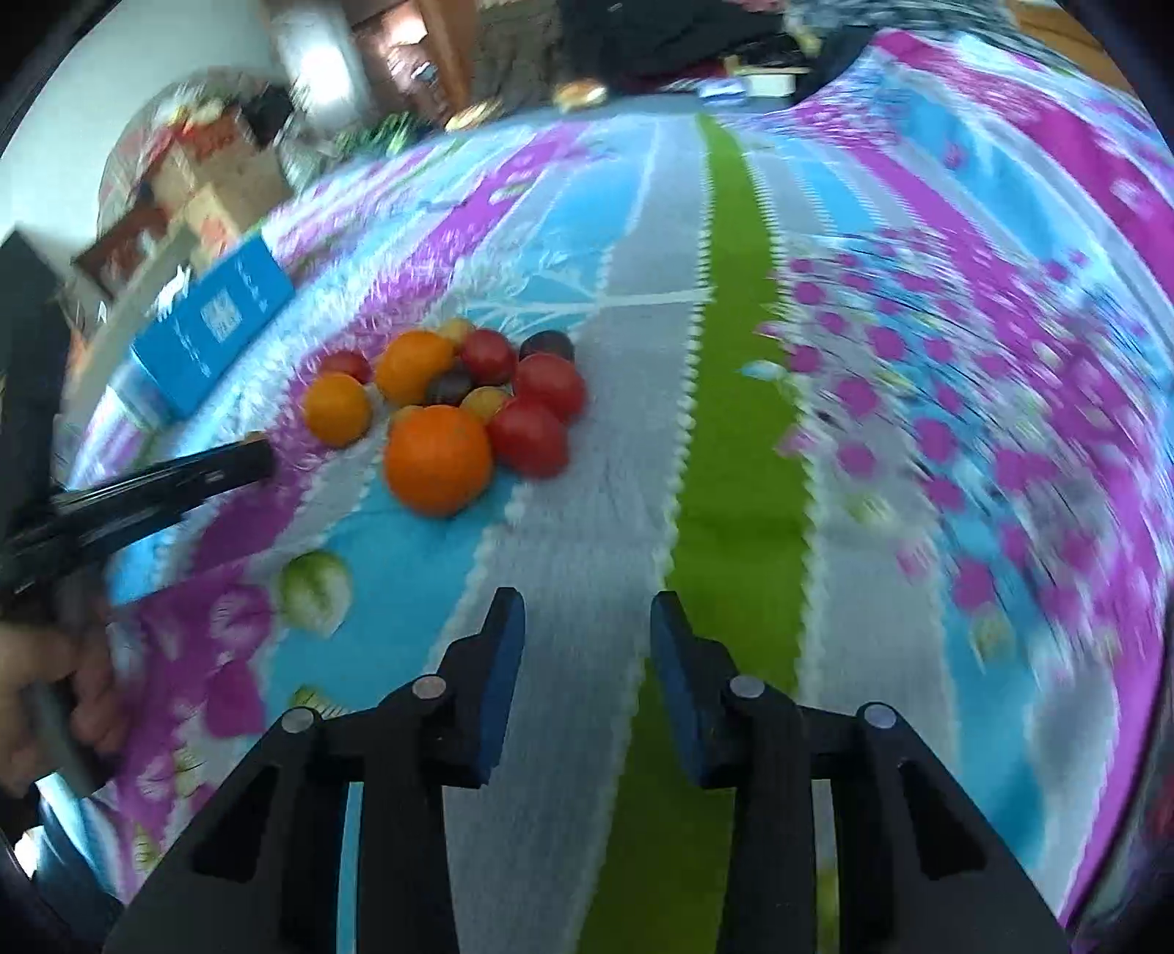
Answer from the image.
How much is the width of the red tomato located at [527, 439] in cm? Tell me briefly. -> Close to 3.2 cm.
What's the depth to the red tomato located at [527, 439] in cm? Tell me briefly. -> Roughly 15.7 cm.
Let me know the depth of the blue box located at [210, 339]. Give it in cm. Tell me briefly. -> Looks like 26.8 cm.
